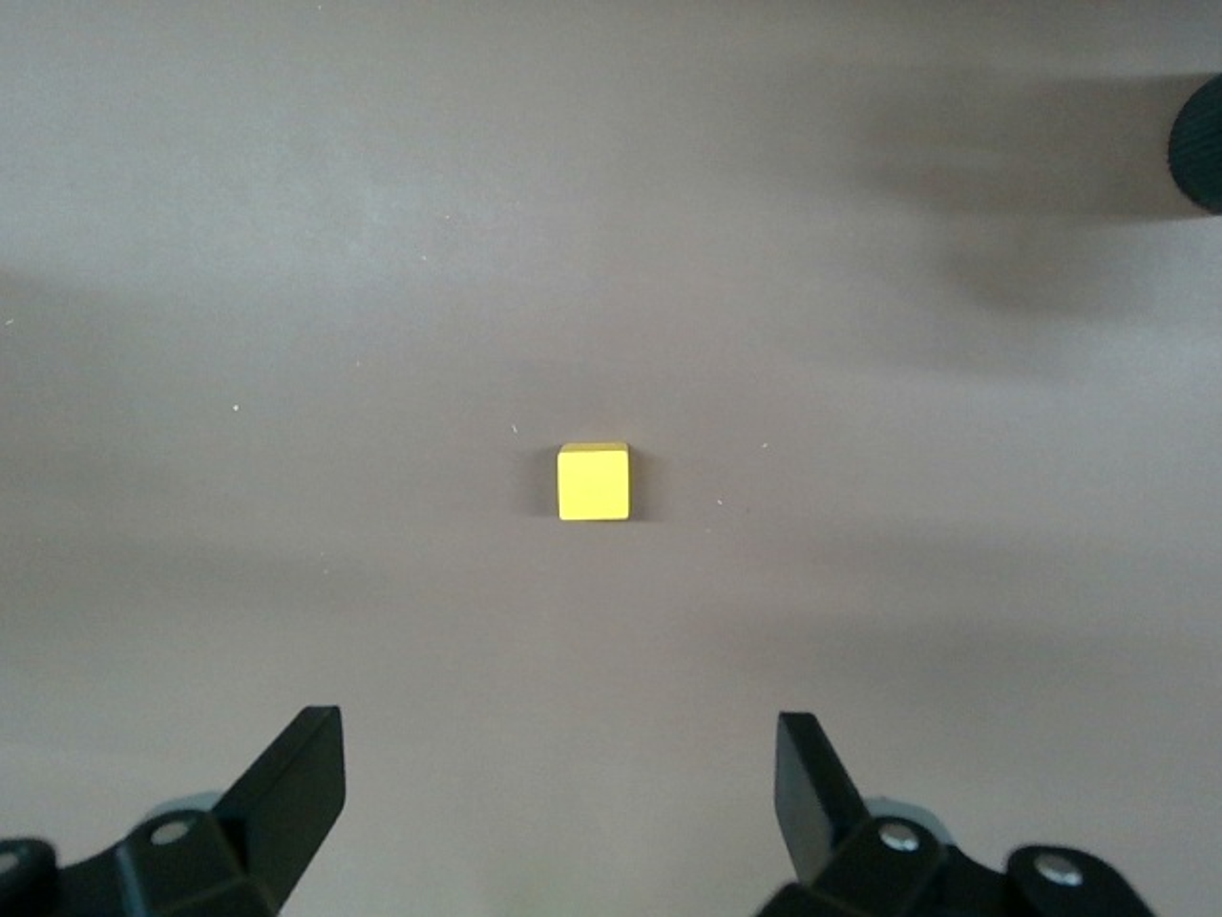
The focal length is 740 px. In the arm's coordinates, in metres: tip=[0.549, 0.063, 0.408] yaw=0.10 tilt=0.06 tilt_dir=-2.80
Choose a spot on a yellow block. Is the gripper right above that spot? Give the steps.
Yellow block: at (592, 469)
Where the gripper would land: (624, 479)
Error right in the picture ≈ -0.022 m
Error up in the picture ≈ 0.007 m
Picture right, in the arm's axes = (cos(yaw), sin(yaw)) = (cos(0.10), sin(0.10)) = (0.995, 0.100)
Picture up, in the arm's axes = (-sin(yaw), cos(yaw)) = (-0.100, 0.995)
Move = error right · picture right + error up · picture up = -0.022 · (0.995, 0.100) + 0.007 · (-0.100, 0.995) = (-0.023, 0.005) m
New position = tip + move = (0.549, 0.063) + (-0.023, 0.005) = (0.526, 0.068) m
Distance to move = √((-0.023)² + 0.005²) = 0.024 m
Lined up (within 0.02 m)? 0.024 ≥ 0.02, so no
